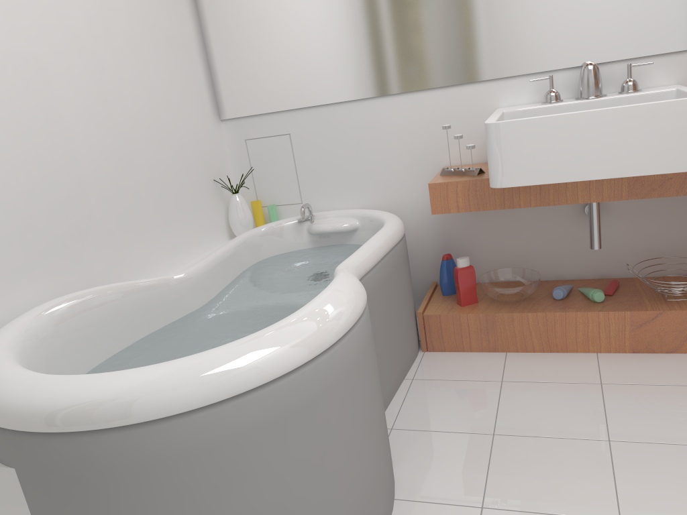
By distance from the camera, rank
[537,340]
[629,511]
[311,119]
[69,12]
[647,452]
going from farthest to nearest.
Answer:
[311,119] → [537,340] → [69,12] → [647,452] → [629,511]

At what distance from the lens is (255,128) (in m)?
2.80

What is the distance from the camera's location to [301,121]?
8.93ft

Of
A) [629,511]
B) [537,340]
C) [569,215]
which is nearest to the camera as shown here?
[629,511]

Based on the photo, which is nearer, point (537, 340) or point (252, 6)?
point (537, 340)

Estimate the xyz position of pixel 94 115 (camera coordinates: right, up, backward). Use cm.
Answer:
(-87, 50, -207)

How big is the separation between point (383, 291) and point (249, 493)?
103cm

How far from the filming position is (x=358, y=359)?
1407 millimetres

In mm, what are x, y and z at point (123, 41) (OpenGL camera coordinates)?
(-824, 807, -2225)

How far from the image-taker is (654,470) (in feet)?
5.27

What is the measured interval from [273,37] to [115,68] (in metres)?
0.75

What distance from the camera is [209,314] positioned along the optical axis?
205cm

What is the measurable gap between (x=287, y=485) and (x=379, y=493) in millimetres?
357

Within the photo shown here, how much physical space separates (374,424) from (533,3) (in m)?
1.71

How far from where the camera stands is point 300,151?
2.77 meters

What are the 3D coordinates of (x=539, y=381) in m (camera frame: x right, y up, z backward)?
(0.70, -0.44, -2.13)

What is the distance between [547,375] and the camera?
2161 mm

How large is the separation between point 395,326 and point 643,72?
1.33m

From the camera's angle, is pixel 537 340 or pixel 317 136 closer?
pixel 537 340

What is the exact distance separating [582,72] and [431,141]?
0.65 m

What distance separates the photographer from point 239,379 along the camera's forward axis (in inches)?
45.2

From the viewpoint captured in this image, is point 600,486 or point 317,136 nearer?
point 600,486

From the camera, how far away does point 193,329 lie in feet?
6.37
